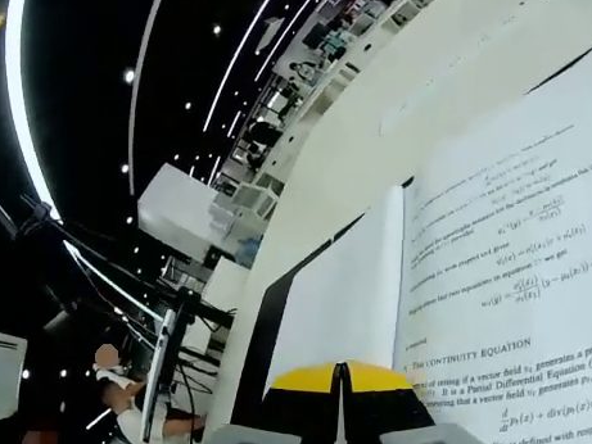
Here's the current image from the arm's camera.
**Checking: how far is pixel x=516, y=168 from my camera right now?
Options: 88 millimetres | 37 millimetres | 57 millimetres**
88 millimetres

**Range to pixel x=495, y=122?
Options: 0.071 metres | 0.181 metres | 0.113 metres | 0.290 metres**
0.113 metres

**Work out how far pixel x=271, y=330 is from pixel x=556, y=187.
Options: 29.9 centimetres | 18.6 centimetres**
29.9 centimetres

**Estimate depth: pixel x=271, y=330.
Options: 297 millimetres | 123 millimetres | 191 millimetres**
297 millimetres

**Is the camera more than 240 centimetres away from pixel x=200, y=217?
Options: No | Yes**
Yes

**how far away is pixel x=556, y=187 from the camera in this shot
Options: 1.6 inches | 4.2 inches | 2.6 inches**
2.6 inches

